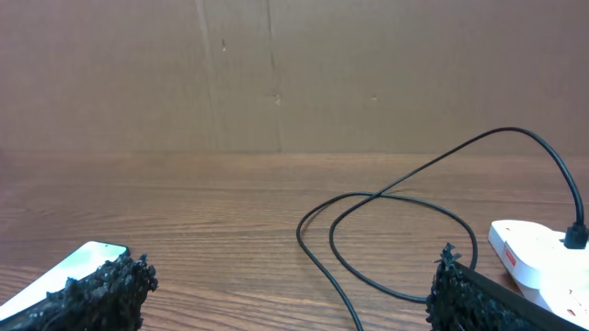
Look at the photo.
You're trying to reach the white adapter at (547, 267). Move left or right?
Right.
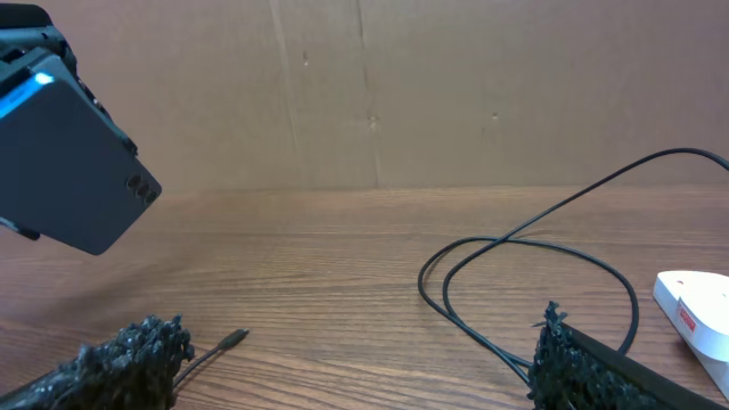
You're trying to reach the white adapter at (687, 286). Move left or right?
Right.
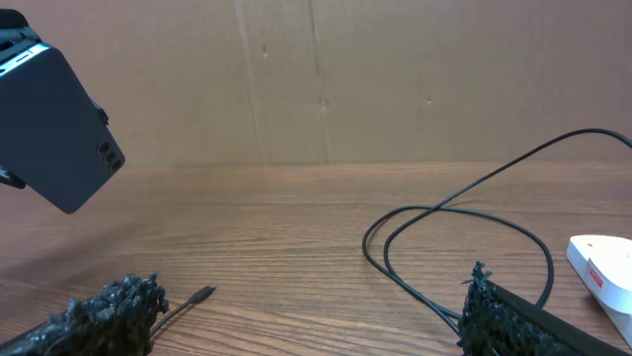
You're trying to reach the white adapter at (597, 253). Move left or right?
Right.
